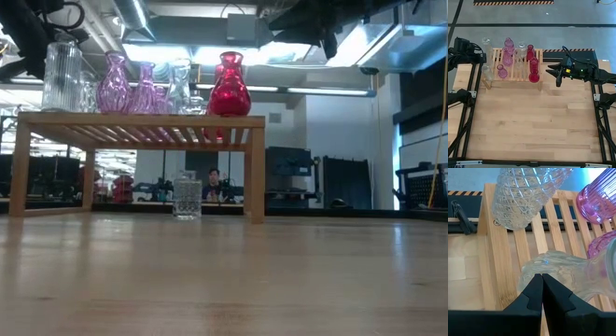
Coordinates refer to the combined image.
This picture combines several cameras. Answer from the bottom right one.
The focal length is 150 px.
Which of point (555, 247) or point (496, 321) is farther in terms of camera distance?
point (555, 247)

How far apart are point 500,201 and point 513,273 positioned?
3.12 inches

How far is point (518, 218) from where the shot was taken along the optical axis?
0.537 feet

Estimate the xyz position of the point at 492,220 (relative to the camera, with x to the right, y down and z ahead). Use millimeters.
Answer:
(-48, -39, 181)

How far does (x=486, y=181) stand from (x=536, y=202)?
4.727 ft

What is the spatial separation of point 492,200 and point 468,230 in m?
0.153

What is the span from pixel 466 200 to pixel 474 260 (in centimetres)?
109.3

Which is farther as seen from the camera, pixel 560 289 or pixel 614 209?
pixel 614 209

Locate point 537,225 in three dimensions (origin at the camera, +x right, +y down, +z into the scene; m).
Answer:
(0.008, -0.036, 0.205)

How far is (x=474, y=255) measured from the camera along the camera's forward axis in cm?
32.3

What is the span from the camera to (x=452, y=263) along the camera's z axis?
0.989ft

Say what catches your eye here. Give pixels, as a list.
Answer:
- clear round-bodied vase (581, 275)

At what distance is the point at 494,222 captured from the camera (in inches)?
7.12

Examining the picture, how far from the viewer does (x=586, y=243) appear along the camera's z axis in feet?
0.767

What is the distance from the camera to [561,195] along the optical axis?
0.240 meters

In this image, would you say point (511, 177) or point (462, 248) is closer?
point (511, 177)

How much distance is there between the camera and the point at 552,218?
0.219 m

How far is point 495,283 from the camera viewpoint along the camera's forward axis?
0.553 feet
